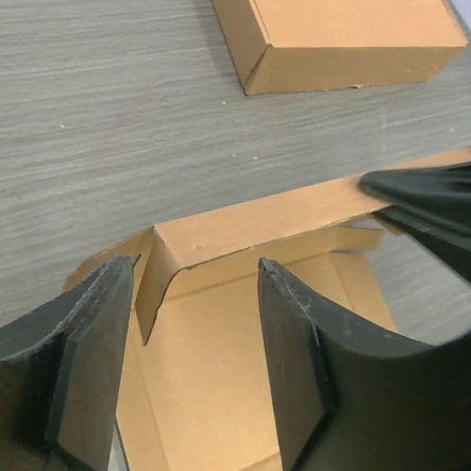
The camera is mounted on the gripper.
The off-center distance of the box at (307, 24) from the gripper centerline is 10.4 centimetres to the right.
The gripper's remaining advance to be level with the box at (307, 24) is 30.8 centimetres.
